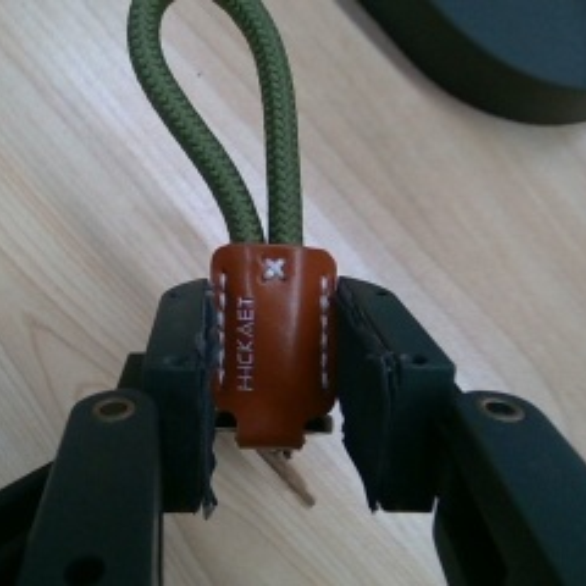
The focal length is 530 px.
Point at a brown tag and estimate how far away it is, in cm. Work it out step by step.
Location: (274, 279)
Edges: (273, 245), (273, 448)
Apparent size = 448 − 245 = 203 px
Actual size ≈ 3.7 cm
Depth = focal length × actual size ÷ apparent size = 530 × 3.7 ÷ 203 = 9.7 cm
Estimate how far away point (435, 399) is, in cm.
7.4
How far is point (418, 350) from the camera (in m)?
0.08
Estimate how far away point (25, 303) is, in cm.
19.2
